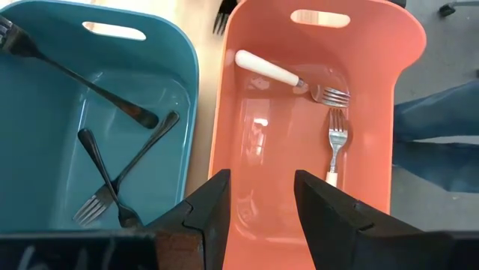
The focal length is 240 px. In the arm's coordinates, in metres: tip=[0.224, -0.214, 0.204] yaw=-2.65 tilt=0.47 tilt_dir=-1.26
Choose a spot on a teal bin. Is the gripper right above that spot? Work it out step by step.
Teal bin: at (145, 70)
Spot straight below the gripper: (235, 170)
Gap right in the picture ≈ -0.117 m
Gap up in the picture ≈ 0.129 m
Picture right, in the arm's axes = (cos(yaw), sin(yaw)) = (cos(-2.65), sin(-2.65)) = (-0.882, -0.472)
Picture up, in the arm's axes = (-sin(yaw), cos(yaw)) = (0.472, -0.882)
Move = gap right × picture right + gap up × picture up = -0.117 × (-0.882, -0.472) + 0.129 × (0.472, -0.882) = (0.164, -0.059) m
Target = tip + move = (0.224, -0.214) + (0.164, -0.059) = (0.388, -0.273) m
Length of the move = √(0.164² + (-0.059)²) = 0.174 m
Lined up (within 0.02 m)? 0.174 ≥ 0.02, so no
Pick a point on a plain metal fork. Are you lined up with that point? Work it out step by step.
Plain metal fork: at (338, 123)
Spot straight below the gripper: (235, 170)
Gap right in the picture ≈ 0.139 m
Gap up in the picture ≈ 0.062 m
Picture right, in the arm's axes = (cos(yaw), sin(yaw)) = (cos(-2.65), sin(-2.65)) = (-0.882, -0.472)
Picture up, in the arm's axes = (-sin(yaw), cos(yaw)) = (0.472, -0.882)
Move = gap right × picture right + gap up × picture up = 0.139 × (-0.882, -0.472) + 0.062 × (0.472, -0.882) = (-0.093, -0.120) m
Target = tip + move = (0.224, -0.214) + (-0.093, -0.120) = (0.131, -0.334) m
Length of the move = √((-0.093)² + (-0.120)²) = 0.152 m
Lined up (within 0.02 m)? 0.152 ≥ 0.02, so no
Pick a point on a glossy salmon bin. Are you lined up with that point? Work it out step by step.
Glossy salmon bin: at (353, 57)
Spot straight below the gripper: (235, 170)
Gap right in the picture ≈ 0.141 m
Gap up in the picture ≈ 0.136 m
Picture right, in the arm's axes = (cos(yaw), sin(yaw)) = (cos(-2.65), sin(-2.65)) = (-0.882, -0.472)
Picture up, in the arm's axes = (-sin(yaw), cos(yaw)) = (0.472, -0.882)
Move = gap right × picture right + gap up × picture up = 0.141 × (-0.882, -0.472) + 0.136 × (0.472, -0.882) = (-0.060, -0.187) m
Target = tip + move = (0.224, -0.214) + (-0.060, -0.187) = (0.164, -0.401) m
Length of the move = √((-0.060)² + (-0.187)²) = 0.196 m
Lined up (within 0.02 m)? 0.196 ≥ 0.02, so no
